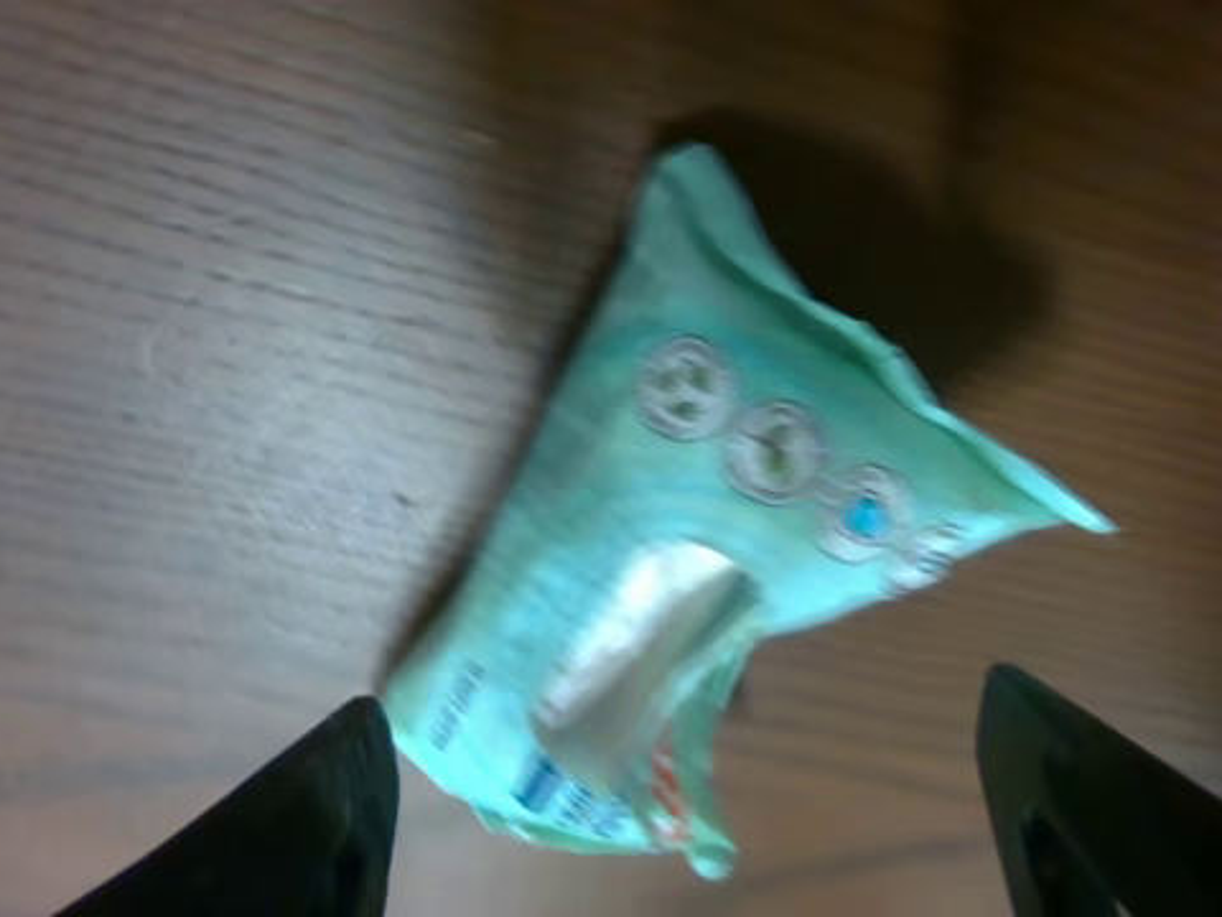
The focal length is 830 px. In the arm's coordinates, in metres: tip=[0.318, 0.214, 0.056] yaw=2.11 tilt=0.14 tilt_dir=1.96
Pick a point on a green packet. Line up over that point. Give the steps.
Green packet: pixel (759, 487)
Spot straight below the gripper: (636, 603)
Gap right in the image ≈ 0.017 m
Gap up in the image ≈ 0.019 m
Image right, in the arm's axes = (cos(yaw), sin(yaw)) = (cos(2.11), sin(2.11)) = (-0.513, 0.858)
Image up, in the arm's axes = (-sin(yaw), cos(yaw)) = (-0.858, -0.513)
Move = gap right * image right + gap up * image up = 0.017 * (-0.513, 0.858) + 0.019 * (-0.858, -0.513) = (-0.025, 0.005) m
Goal = tip + move = (0.318, 0.214) + (-0.025, 0.005) = (0.293, 0.219) m
Length of the move = sqrt((-0.025)^2 + 0.005^2) = 0.025 m
Lined up already (within 0.02 m)? 0.025 >= 0.02, so no
